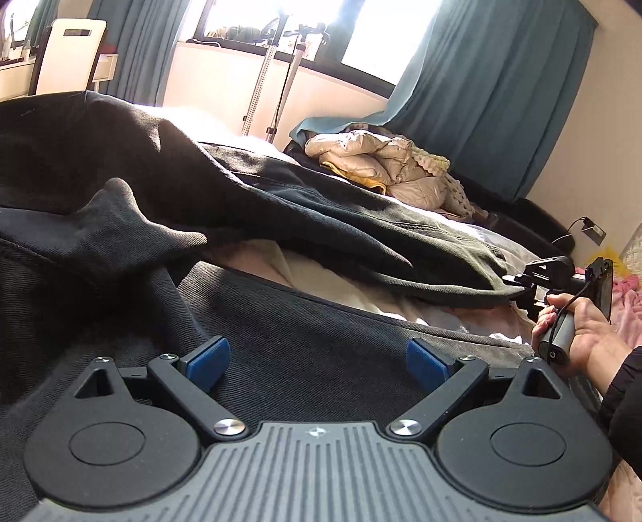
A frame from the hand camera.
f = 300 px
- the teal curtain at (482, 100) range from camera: 4.4 feet
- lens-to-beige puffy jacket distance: 3.9 feet
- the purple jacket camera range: purple jacket not found
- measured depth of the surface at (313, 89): 4.7 feet
